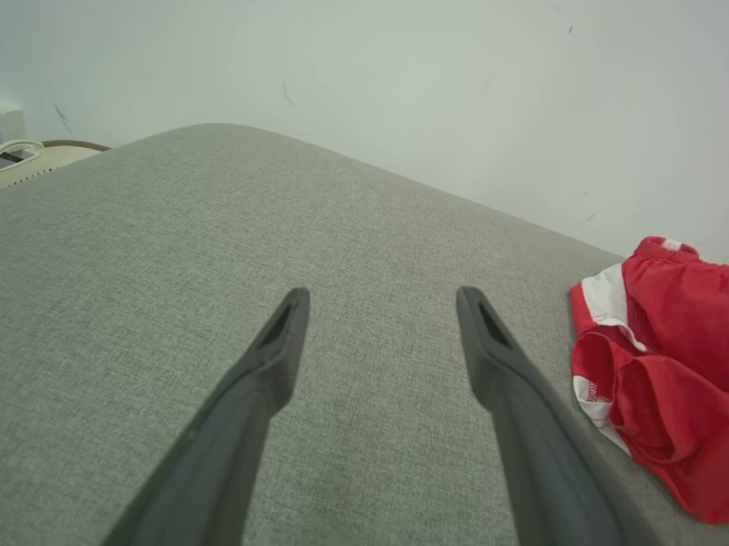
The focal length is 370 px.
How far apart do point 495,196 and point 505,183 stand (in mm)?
25

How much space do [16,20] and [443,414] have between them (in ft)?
3.010

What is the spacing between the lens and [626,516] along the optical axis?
48mm

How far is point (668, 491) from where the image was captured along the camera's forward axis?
0.603 feet

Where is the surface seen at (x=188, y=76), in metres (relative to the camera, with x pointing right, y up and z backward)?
(-0.287, 0.322, -0.608)

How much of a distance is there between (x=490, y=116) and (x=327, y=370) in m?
0.511

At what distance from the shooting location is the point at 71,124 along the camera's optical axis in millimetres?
683

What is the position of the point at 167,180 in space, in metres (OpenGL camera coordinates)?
(-0.160, 0.075, -0.301)

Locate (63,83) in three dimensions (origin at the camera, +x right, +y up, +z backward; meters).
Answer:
(-0.534, 0.336, -0.651)

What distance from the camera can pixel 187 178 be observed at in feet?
1.016

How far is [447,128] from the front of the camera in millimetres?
576

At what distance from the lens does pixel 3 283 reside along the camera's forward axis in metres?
0.190

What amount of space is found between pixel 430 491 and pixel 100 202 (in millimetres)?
281

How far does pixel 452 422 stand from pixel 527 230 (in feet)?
0.970

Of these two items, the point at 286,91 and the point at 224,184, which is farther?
the point at 286,91

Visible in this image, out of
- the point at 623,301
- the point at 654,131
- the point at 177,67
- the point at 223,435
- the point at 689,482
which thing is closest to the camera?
the point at 223,435

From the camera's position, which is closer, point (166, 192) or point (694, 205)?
point (166, 192)

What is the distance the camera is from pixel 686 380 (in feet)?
0.603

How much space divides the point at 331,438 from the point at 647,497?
0.171m

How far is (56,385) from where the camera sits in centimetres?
15.9

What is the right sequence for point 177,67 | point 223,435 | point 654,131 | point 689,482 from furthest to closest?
point 177,67
point 654,131
point 689,482
point 223,435

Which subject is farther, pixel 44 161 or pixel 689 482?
pixel 44 161

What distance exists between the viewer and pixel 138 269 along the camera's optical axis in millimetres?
215
